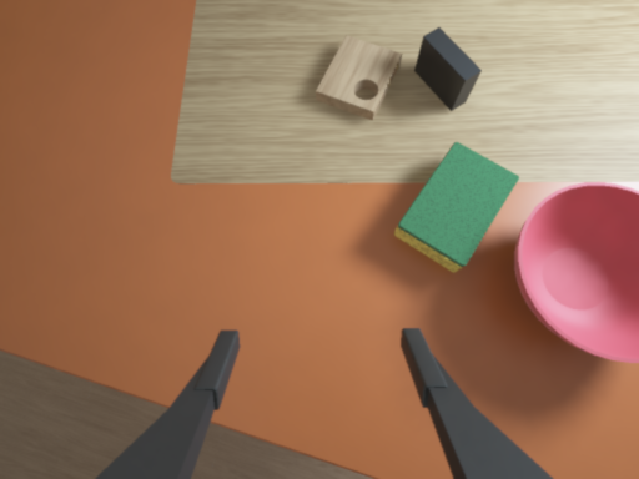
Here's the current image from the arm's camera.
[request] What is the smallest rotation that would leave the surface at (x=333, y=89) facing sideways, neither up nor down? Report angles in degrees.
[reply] 89
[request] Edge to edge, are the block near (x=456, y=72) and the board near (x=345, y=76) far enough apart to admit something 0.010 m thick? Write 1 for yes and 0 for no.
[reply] 1
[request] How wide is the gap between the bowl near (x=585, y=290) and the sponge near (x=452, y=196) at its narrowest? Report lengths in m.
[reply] 0.024
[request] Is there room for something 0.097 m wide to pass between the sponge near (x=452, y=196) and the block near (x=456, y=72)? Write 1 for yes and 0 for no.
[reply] 0
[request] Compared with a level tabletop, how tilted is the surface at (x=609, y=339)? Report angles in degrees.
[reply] 52
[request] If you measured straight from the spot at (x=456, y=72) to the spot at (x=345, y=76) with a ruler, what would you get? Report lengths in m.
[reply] 0.114
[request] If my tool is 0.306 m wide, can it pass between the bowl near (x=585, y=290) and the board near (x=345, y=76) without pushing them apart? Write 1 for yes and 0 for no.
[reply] 0
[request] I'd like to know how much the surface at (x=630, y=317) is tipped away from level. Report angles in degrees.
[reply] 45
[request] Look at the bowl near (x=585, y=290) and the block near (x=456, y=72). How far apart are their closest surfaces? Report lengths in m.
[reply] 0.134
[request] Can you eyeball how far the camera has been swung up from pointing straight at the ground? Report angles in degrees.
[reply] 17
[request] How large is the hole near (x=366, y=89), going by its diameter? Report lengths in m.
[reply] 0.027
